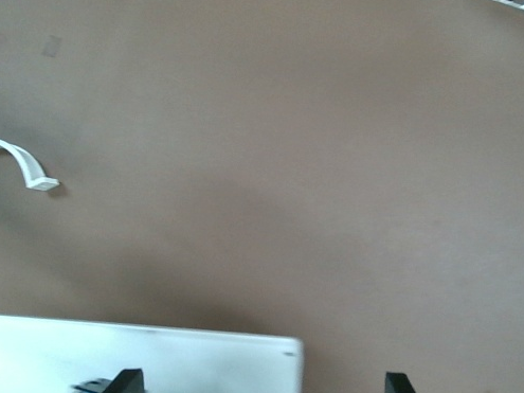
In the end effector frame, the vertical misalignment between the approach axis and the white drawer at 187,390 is 50 mm down.
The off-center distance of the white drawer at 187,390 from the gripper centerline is 55 mm to the left.
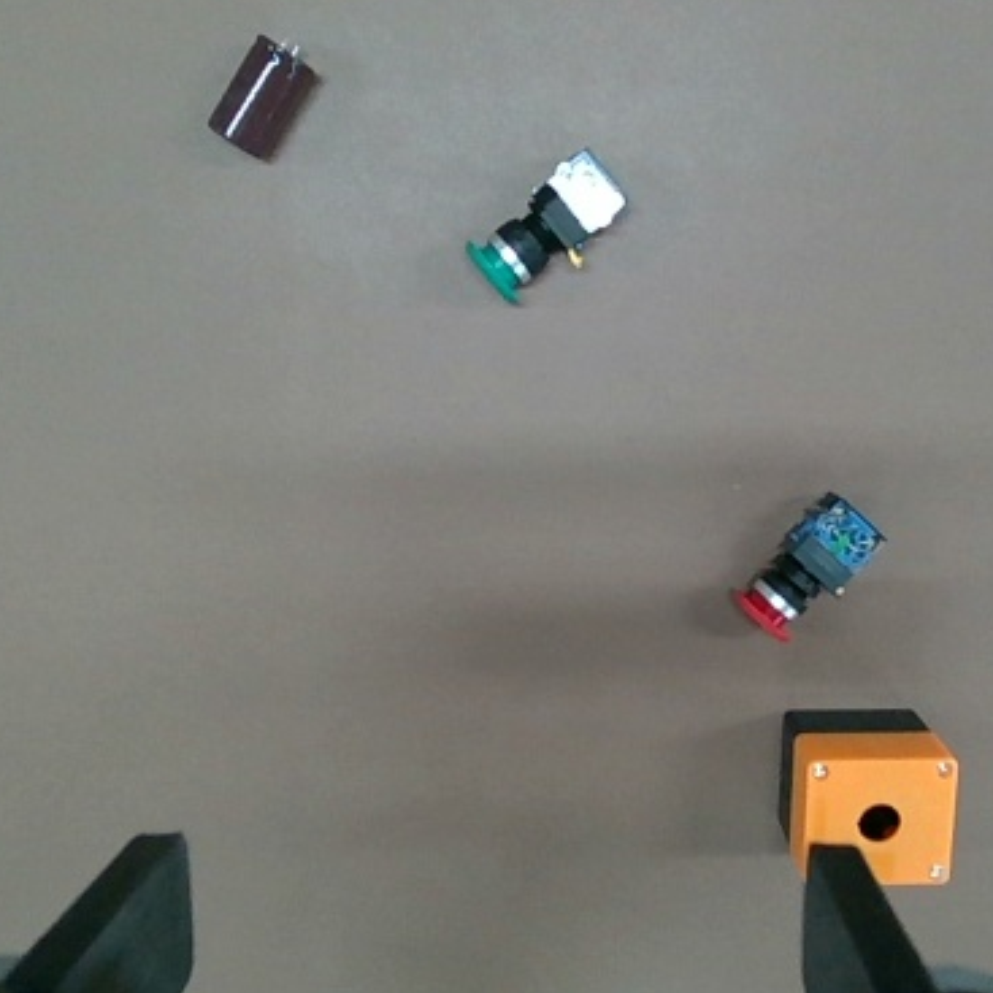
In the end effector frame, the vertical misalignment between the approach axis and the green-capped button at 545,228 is 142 mm up.
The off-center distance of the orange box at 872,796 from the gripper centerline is 165 mm to the right.
